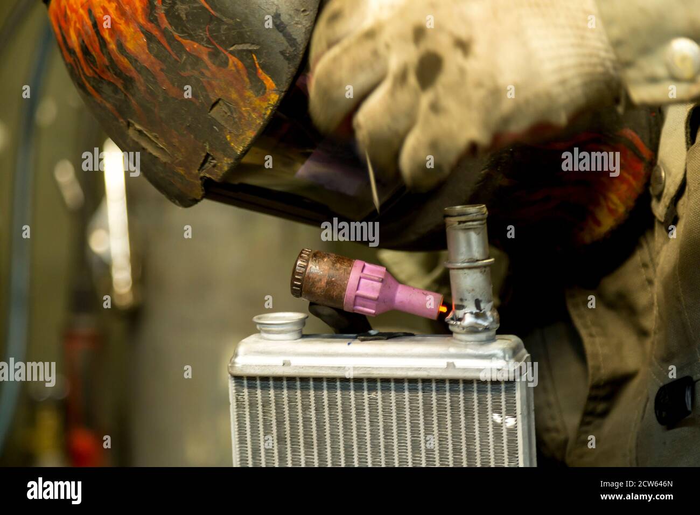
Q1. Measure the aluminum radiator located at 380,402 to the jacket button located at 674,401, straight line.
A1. roughly 5.9 inches

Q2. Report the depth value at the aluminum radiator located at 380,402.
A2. roughly 20.1 inches

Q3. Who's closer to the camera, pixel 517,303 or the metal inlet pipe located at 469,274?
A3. the metal inlet pipe located at 469,274

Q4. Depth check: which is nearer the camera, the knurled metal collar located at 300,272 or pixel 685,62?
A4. pixel 685,62

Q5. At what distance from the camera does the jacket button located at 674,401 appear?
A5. roughly 21.4 inches

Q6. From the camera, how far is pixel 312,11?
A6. roughly 19.1 inches

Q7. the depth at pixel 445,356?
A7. roughly 19.7 inches

